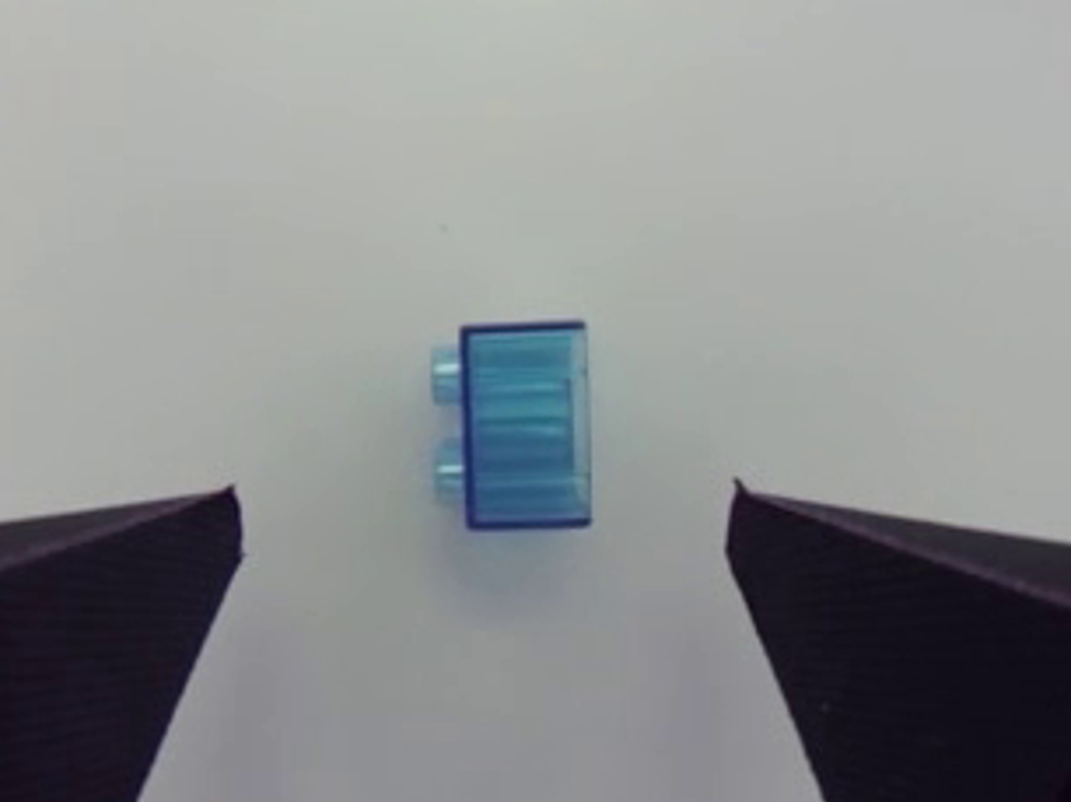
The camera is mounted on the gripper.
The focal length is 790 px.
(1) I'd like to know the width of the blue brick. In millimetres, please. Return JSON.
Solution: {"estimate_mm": 19}
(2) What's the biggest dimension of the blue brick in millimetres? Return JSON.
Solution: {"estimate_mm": 30}
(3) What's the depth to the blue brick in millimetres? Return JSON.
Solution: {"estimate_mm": 118}
